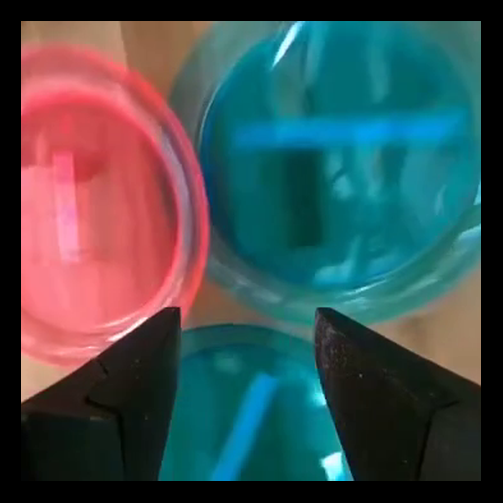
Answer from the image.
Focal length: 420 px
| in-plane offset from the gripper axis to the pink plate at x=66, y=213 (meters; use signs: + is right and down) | -0.090, -0.001 |
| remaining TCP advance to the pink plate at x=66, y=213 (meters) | 0.119 |
